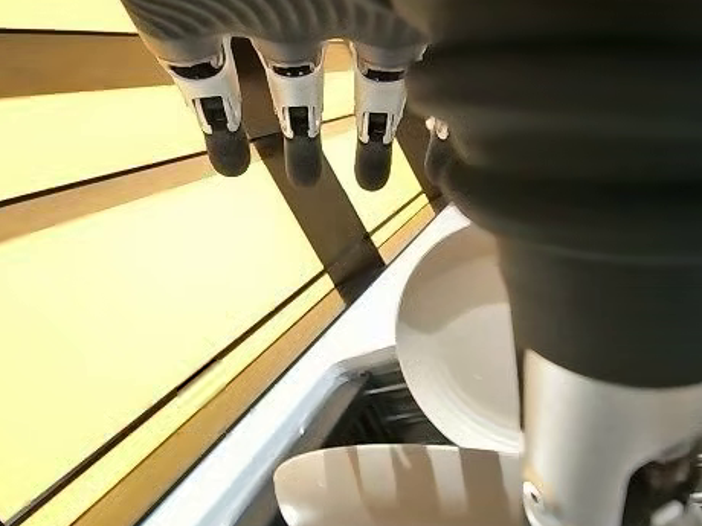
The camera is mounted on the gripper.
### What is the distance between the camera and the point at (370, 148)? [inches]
7

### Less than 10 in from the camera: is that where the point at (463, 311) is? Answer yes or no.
No

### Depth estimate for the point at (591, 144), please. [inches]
2

